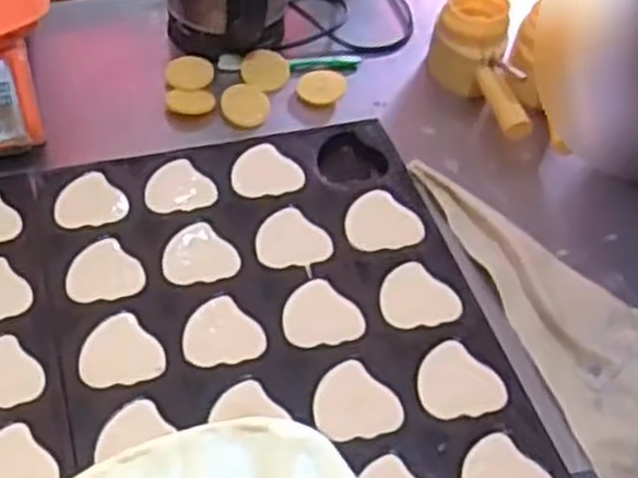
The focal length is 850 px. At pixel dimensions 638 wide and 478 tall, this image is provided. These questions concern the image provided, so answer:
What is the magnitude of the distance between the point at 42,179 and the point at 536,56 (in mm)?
600

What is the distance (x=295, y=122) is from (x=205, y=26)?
0.174m

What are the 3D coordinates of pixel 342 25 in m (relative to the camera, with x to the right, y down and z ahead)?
(0.027, -0.280, 1.152)

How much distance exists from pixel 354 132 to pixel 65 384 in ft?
1.447

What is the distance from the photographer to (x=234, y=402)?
0.741 metres

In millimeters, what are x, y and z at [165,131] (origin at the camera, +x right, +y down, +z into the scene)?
(-182, -127, 997)

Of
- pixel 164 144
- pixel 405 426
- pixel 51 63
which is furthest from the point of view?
pixel 51 63

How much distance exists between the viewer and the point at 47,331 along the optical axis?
2.523 ft

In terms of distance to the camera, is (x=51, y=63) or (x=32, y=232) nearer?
(x=32, y=232)

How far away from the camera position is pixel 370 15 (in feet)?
3.845

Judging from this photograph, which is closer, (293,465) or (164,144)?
(293,465)

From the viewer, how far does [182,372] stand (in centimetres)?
75.9

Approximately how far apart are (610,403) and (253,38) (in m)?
0.561

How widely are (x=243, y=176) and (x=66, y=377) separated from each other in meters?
0.303

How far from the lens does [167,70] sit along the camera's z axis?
3.550 ft

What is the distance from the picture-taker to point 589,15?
1011 mm

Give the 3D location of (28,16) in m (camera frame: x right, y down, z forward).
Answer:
(-0.327, -0.252, 0.936)

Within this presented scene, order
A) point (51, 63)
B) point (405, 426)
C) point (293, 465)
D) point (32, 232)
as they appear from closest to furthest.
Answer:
1. point (293, 465)
2. point (405, 426)
3. point (32, 232)
4. point (51, 63)

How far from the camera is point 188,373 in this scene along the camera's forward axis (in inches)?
29.81

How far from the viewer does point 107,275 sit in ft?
2.681

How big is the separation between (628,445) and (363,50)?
588 mm

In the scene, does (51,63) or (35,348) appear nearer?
(35,348)

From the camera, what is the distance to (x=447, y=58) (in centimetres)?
111.7
